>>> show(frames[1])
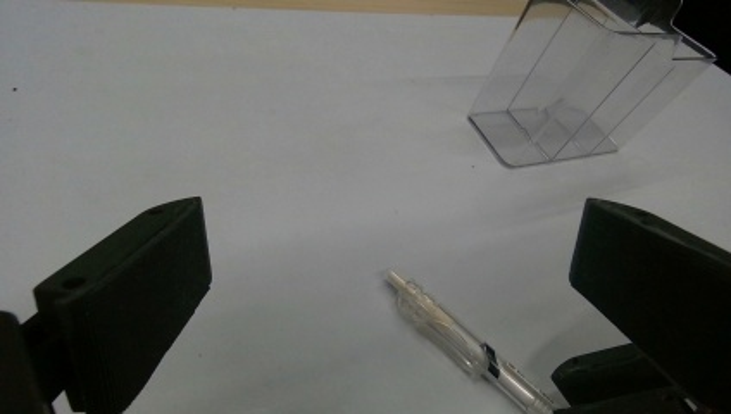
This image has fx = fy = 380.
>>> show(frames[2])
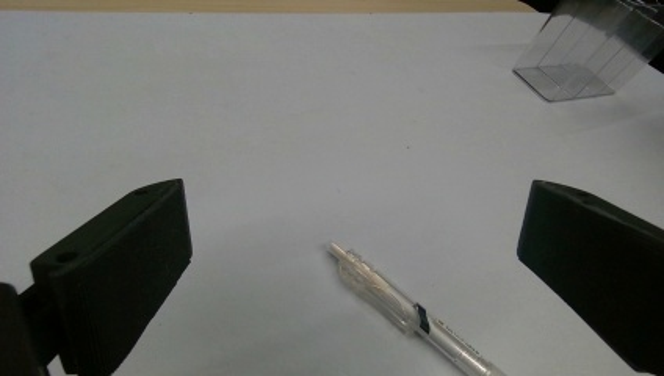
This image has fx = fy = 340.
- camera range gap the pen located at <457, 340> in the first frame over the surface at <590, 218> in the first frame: 0.083 m
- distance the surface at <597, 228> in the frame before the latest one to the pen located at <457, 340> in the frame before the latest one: 0.102 m
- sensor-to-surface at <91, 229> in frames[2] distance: 0.066 m
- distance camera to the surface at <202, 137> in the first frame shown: 0.218 m
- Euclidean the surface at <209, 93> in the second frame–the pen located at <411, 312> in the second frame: 0.203 m
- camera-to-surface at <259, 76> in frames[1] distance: 0.264 m
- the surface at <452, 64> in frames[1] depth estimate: 0.337 m
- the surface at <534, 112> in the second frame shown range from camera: 0.335 m
